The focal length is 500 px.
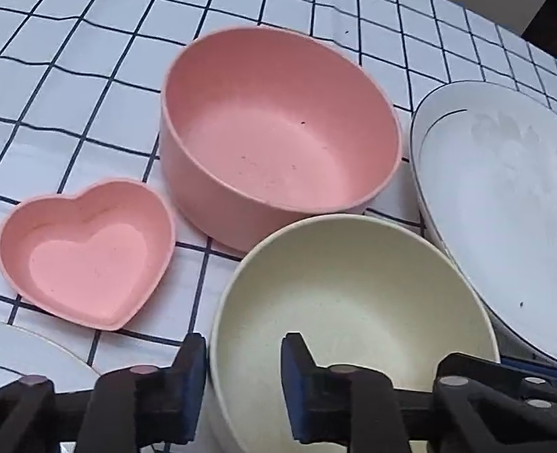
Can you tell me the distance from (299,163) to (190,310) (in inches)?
4.07

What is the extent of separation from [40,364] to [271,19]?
28.0cm

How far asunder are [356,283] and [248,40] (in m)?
0.133

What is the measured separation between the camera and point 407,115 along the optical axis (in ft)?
1.088

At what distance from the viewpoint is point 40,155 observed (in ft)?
0.772

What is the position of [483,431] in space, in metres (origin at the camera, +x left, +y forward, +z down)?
(-0.034, 0.074, 0.034)

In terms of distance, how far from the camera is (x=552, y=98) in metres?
0.416

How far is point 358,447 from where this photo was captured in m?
0.073

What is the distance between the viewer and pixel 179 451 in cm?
18.5

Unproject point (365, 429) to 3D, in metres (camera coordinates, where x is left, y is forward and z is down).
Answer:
(-0.015, 0.079, 0.034)

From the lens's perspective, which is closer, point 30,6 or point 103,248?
point 103,248

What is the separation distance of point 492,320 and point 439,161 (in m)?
0.109

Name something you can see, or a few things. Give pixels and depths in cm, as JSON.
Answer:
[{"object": "pink round bowl", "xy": [283, 132], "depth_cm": 28.1}, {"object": "cream bowl", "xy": [350, 315], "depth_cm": 20.7}, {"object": "pink heart dish", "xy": [89, 254], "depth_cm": 21.5}]

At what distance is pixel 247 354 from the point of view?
17.8 centimetres

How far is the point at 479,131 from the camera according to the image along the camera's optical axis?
325 mm

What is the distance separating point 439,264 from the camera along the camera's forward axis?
0.196m

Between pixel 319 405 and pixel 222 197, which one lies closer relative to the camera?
pixel 319 405

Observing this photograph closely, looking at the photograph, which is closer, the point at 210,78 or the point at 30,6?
the point at 210,78
